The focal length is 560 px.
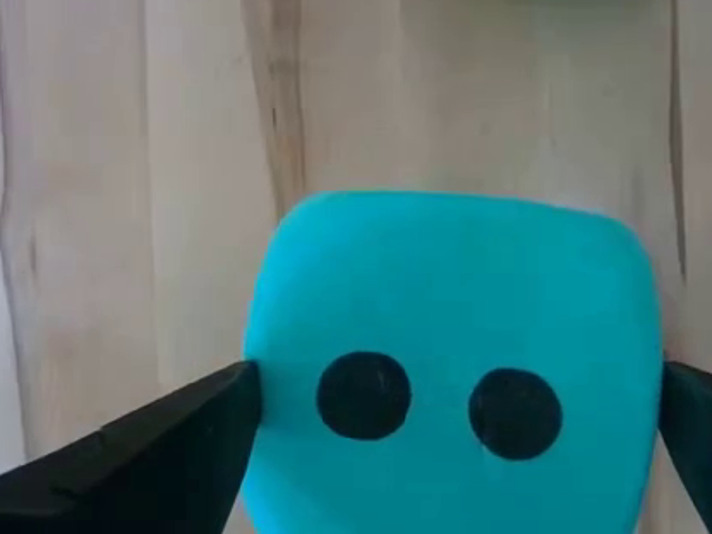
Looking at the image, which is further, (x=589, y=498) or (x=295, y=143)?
(x=295, y=143)

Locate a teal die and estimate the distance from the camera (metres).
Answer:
[455, 315], 0.107 metres

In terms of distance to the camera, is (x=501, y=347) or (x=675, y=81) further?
(x=675, y=81)

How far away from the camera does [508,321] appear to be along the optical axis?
105 mm

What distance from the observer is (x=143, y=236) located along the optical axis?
198 mm

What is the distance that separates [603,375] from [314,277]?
59mm

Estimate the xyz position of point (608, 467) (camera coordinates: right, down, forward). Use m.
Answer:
(0.047, 0.038, 0.099)

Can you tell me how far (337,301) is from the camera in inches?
4.40

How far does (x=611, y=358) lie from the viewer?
100mm

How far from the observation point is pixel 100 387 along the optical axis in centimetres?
20.0

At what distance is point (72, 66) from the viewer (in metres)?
0.204

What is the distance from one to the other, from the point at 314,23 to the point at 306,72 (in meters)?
0.017

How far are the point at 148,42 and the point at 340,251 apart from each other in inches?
5.19

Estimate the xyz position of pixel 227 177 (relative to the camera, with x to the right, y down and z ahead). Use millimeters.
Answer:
(-43, -30, 193)

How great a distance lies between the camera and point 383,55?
0.604 ft

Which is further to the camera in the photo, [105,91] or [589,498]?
[105,91]

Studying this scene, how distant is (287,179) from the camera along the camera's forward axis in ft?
0.620
